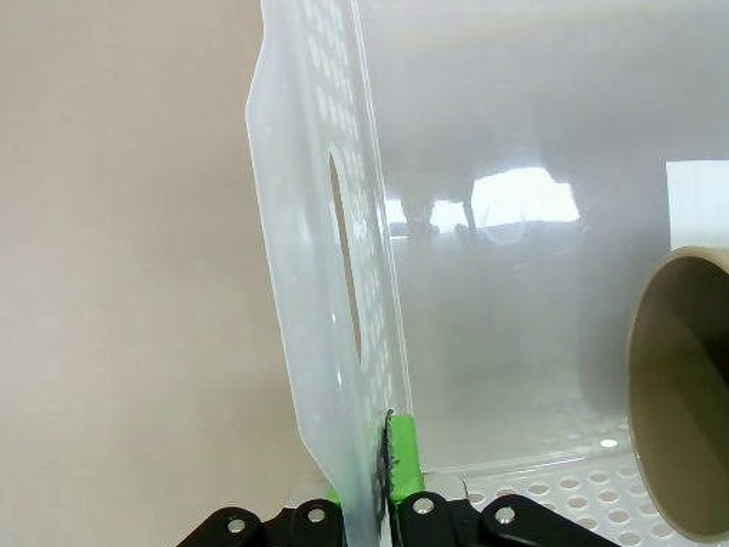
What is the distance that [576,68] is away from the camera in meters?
0.170

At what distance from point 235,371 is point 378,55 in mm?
140

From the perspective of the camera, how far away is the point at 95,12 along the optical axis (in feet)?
0.650

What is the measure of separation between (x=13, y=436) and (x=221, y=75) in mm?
240

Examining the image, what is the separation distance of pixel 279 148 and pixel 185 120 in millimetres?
126

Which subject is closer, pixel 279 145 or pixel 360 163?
pixel 279 145

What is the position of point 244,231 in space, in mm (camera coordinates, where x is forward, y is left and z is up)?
(202, 48, 17)

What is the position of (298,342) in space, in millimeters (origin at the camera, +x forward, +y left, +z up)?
(99, 13, -13)

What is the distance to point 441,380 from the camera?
0.201m

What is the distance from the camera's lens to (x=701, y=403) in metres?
0.164

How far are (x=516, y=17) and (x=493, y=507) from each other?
164 mm

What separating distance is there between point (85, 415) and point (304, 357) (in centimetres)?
19.8

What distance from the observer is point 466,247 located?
190 mm

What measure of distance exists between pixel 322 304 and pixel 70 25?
8.25 inches

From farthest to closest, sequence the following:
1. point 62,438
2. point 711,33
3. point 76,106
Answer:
point 62,438 → point 76,106 → point 711,33

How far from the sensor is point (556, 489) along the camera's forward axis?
18.8cm

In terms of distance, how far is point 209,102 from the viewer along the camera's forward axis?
19.6 centimetres

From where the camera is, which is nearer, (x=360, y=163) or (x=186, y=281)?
(x=360, y=163)

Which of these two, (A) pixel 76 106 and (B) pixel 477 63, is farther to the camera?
(A) pixel 76 106

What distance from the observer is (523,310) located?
0.193 metres

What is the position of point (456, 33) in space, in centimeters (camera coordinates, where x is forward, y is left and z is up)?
(17.5, -3.4, 8.8)

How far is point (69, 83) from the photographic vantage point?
0.677 feet

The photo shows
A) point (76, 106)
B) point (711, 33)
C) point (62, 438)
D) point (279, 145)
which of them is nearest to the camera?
point (279, 145)
